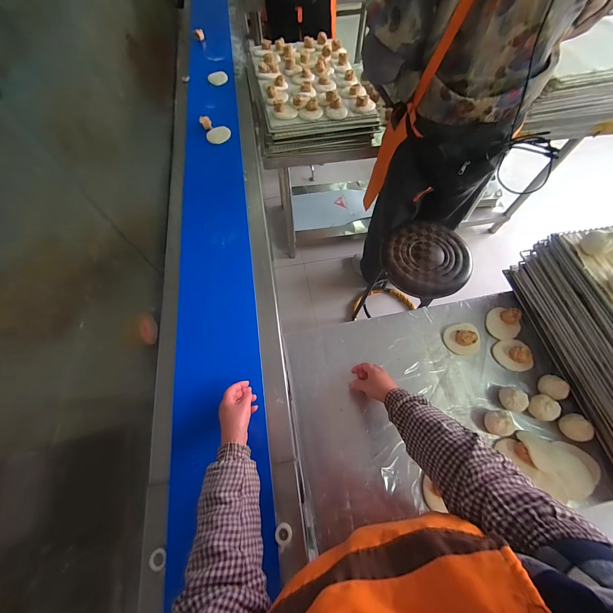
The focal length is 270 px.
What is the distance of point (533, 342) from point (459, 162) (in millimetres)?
529

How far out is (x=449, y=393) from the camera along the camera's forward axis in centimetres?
63.6

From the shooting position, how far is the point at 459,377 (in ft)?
2.144

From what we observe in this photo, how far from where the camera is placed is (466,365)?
2.179 ft

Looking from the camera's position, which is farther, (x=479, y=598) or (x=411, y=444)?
(x=411, y=444)

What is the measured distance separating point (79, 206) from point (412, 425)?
1025 millimetres

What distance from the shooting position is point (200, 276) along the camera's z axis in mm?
723

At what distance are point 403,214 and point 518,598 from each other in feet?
3.413

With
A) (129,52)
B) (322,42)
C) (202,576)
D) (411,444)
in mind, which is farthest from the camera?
(129,52)

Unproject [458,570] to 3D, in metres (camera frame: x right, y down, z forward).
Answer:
(0.118, 0.205, 0.207)

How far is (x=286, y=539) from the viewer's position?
48.8 cm

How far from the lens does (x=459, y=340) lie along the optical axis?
0.669m

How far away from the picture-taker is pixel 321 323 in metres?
1.475

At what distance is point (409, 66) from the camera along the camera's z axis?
68.0cm

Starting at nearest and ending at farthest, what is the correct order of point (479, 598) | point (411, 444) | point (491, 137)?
point (479, 598)
point (411, 444)
point (491, 137)

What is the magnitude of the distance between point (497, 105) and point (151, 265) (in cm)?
124.5

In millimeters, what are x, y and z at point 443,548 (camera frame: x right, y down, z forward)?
(117, 206, 226)

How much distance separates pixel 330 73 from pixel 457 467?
1382 millimetres

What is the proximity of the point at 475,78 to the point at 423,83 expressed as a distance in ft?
0.393

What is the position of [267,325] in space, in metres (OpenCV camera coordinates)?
(-0.098, 0.046, 0.663)

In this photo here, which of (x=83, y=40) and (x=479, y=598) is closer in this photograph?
(x=479, y=598)

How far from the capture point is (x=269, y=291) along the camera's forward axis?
2.332 feet

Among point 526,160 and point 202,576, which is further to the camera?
point 526,160
